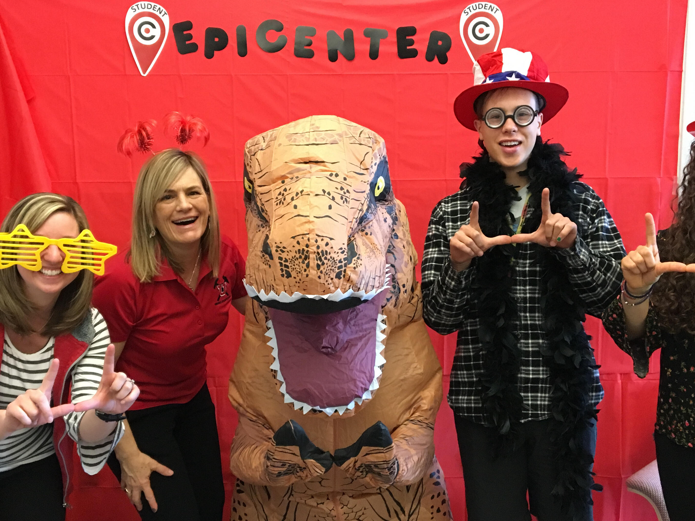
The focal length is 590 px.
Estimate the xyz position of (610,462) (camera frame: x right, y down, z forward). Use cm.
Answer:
(122, 94, 274)

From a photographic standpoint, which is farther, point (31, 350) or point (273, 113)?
point (273, 113)

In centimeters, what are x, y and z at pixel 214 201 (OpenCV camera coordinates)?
(-44, -19, 196)

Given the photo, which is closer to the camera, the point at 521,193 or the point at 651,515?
the point at 521,193

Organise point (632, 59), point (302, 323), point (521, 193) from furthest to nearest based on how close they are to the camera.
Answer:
point (632, 59), point (521, 193), point (302, 323)

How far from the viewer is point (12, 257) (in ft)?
4.85

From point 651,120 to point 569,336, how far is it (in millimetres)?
1407

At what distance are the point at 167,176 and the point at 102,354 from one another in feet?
1.92

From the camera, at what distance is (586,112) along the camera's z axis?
2605mm

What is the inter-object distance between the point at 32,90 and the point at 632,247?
2773 millimetres

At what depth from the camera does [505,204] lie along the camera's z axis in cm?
173

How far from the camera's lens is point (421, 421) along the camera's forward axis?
5.60ft

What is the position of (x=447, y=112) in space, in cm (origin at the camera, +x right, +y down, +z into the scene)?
(44, -66, 262)

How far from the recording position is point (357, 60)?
2.60m

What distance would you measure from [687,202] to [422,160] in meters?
1.21

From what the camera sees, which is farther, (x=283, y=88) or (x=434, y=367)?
(x=283, y=88)

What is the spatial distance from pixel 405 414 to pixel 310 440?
300 mm

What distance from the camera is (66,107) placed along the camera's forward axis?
2639 millimetres

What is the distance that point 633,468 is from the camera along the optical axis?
8.97 ft

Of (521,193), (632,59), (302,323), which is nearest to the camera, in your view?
(302,323)

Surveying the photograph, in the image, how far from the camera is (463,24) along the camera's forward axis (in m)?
2.56

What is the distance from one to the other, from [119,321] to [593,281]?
1.43 metres

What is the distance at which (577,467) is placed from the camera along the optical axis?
5.52 ft
